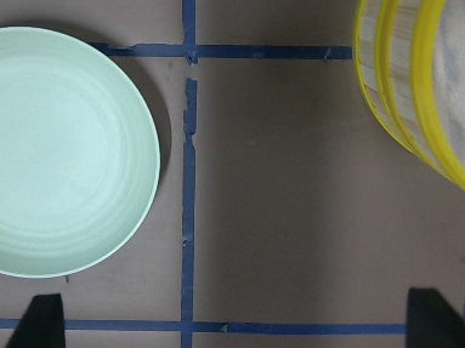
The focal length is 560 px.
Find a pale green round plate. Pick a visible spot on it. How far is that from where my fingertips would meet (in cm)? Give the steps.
Where the fingertips would meet: pixel (231, 308), depth ~ 16.0 cm
Pale green round plate: pixel (29, 152), depth ~ 45.7 cm
Ahead = object depth - fingertip depth = 45.7 - 16.0 = 29.7 cm
Right of the fingertips ~ -14.1 cm
Down from the fingertips ~ -2.0 cm
Total distance = sqrt(ahead**2 + right**2 + down**2) = sqrt(29.7**2 + (-14.1)**2 + (-2.0)**2) = 32.9 cm
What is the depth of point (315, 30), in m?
0.437
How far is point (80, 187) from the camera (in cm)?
46.3
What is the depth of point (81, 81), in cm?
44.1
